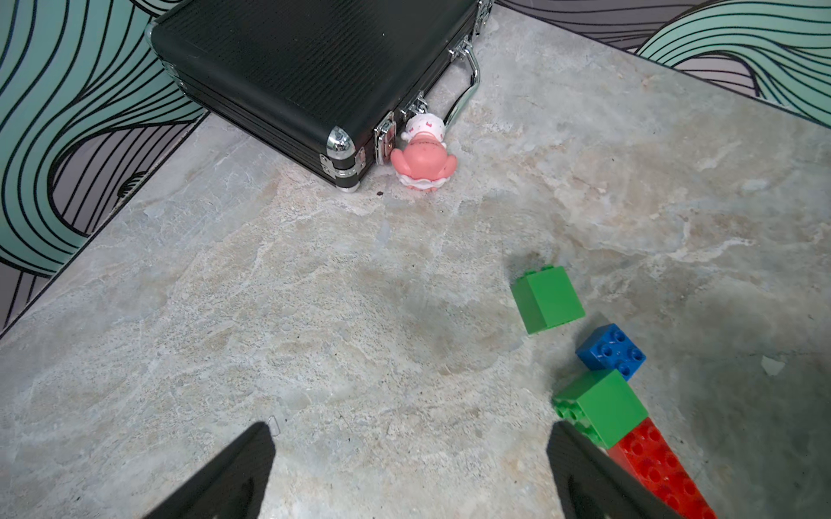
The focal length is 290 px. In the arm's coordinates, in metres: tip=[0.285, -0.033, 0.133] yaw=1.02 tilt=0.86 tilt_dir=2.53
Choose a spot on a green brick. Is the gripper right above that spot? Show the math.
Green brick: at (598, 404)
Where the gripper would land: (398, 409)
Offset right in the picture ~ 0.132 m
Offset up in the picture ~ 0.003 m
Picture right, in the arm's axes = (cos(yaw), sin(yaw)) = (cos(1.02), sin(1.02)) = (0.523, 0.852)
Picture up, in the arm's axes = (-sin(yaw), cos(yaw)) = (-0.852, 0.523)
Move = offset right * picture right + offset up * picture up = 0.132 * (0.523, 0.852) + 0.003 * (-0.852, 0.523) = (0.066, 0.114) m
Goal = tip + move = (0.285, -0.033) + (0.066, 0.114) = (0.351, 0.081) m
Distance to move = sqrt(0.066**2 + 0.114**2) = 0.132 m
Lined up (within 0.02 m)? 0.132 >= 0.02, so no
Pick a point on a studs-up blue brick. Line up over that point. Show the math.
Studs-up blue brick: at (607, 350)
Where the gripper would land: (398, 409)
Offset right in the picture ~ 0.155 m
Offset up in the picture ~ 0.036 m
Picture right, in the arm's axes = (cos(yaw), sin(yaw)) = (cos(1.02), sin(1.02)) = (0.523, 0.852)
Picture up, in the arm's axes = (-sin(yaw), cos(yaw)) = (-0.852, 0.523)
Move = offset right * picture right + offset up * picture up = 0.155 * (0.523, 0.852) + 0.036 * (-0.852, 0.523) = (0.050, 0.151) m
Goal = tip + move = (0.285, -0.033) + (0.050, 0.151) = (0.335, 0.118) m
Distance to move = sqrt(0.050**2 + 0.151**2) = 0.159 m
Already lined up (within 0.02 m)? 0.159 >= 0.02, so no
